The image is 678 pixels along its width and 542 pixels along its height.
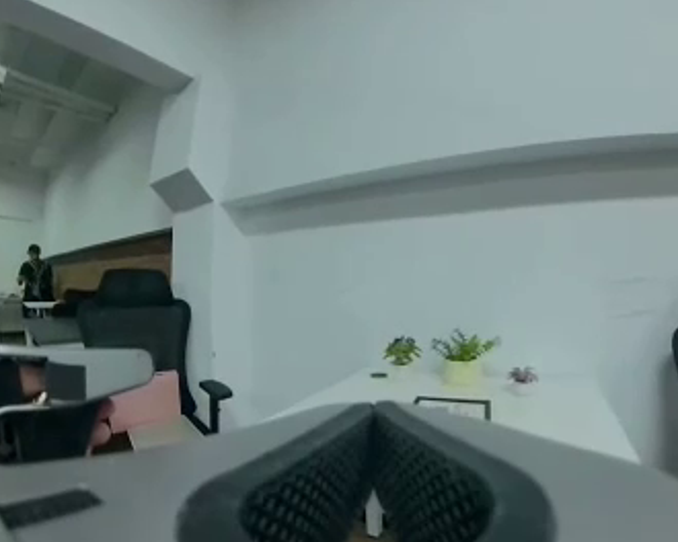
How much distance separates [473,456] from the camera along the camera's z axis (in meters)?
0.070

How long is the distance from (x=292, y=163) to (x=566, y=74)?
3.406 ft

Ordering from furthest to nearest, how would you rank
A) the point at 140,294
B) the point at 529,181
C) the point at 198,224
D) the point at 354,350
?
the point at 198,224
the point at 140,294
the point at 354,350
the point at 529,181

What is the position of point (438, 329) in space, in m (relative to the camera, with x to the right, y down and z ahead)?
(0.352, 0.213, 1.062)

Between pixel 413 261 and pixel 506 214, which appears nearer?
pixel 506 214

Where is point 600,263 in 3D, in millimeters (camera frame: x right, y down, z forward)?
(816, -11, 777)

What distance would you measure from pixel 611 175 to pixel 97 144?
4.343 m

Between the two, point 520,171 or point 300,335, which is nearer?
point 520,171

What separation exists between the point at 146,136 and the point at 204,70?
1.114 metres

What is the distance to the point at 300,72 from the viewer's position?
1.232 meters

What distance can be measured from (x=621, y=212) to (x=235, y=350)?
1699 millimetres

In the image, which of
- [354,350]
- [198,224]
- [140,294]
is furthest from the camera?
[198,224]

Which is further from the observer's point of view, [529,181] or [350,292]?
[350,292]

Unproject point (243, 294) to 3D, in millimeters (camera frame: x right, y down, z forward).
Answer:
(-487, 123, 1563)

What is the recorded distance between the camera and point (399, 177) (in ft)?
3.627

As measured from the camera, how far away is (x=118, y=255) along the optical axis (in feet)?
8.500

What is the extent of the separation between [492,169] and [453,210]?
0.202 meters

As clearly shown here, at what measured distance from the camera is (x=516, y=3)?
74.9cm

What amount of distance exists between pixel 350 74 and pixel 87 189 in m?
3.386

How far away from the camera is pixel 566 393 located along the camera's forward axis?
0.716 meters

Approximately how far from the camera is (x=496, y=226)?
957 mm

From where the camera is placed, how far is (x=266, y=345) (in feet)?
4.918

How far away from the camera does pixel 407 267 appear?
1.126 metres
